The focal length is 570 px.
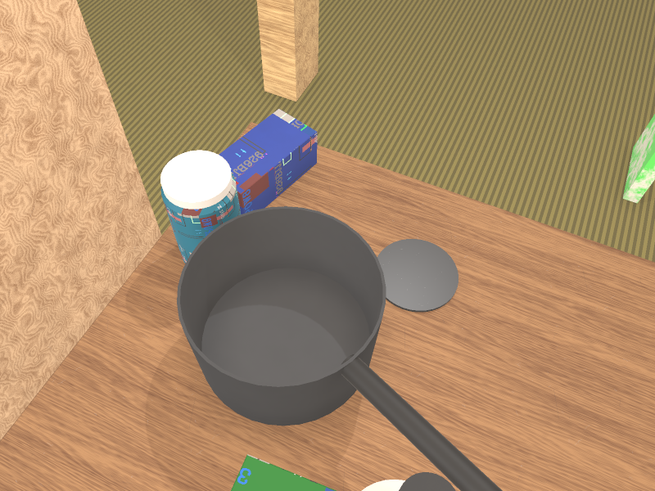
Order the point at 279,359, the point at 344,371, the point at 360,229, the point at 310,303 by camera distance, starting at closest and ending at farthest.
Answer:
the point at 344,371 → the point at 279,359 → the point at 310,303 → the point at 360,229

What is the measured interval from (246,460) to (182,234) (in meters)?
0.317

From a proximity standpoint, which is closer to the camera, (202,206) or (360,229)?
(202,206)

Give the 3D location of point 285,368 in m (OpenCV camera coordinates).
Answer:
(-0.046, 0.134, 0.619)

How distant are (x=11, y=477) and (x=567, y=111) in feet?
6.212

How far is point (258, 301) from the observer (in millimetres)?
666

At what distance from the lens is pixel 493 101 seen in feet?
6.388

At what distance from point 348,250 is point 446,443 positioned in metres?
0.238

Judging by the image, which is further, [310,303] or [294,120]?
[294,120]

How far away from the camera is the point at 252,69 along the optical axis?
2.012 meters

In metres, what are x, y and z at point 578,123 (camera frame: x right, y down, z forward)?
(0.831, -0.403, 1.891)

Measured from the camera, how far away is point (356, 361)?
1.665 feet

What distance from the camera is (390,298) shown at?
0.673 meters

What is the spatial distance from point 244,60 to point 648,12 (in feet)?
5.303

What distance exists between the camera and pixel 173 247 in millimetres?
712

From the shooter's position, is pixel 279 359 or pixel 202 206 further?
pixel 279 359

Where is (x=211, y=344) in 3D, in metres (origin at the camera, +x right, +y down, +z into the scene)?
(-0.128, 0.110, 0.633)

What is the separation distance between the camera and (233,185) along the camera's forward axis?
61.2 cm

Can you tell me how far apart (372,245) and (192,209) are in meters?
0.239

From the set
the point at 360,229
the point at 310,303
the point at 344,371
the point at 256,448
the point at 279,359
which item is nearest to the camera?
the point at 344,371

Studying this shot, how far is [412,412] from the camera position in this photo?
1.539 feet

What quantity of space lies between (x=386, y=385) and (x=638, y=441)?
0.296 meters

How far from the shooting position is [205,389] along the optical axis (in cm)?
60.7
